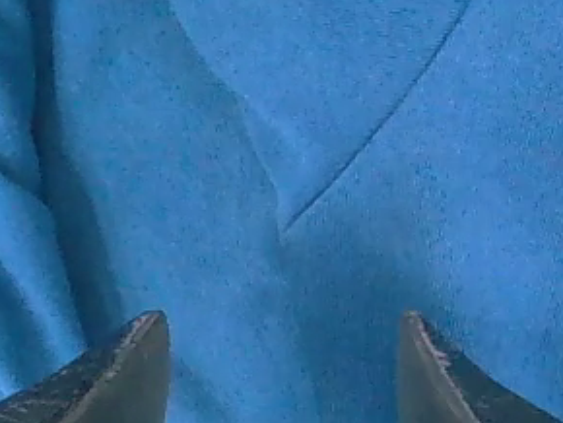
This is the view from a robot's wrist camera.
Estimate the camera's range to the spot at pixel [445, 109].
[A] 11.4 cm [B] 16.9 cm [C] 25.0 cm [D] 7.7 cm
[B] 16.9 cm
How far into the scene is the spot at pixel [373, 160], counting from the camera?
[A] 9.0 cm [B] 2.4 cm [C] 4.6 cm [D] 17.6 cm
[D] 17.6 cm
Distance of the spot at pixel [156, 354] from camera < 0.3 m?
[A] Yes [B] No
[A] Yes
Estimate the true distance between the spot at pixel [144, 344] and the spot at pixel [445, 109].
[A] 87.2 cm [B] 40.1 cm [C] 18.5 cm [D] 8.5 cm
[D] 8.5 cm
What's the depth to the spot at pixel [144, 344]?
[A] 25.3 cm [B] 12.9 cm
[B] 12.9 cm
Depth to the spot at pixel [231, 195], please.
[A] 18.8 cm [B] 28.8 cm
[A] 18.8 cm
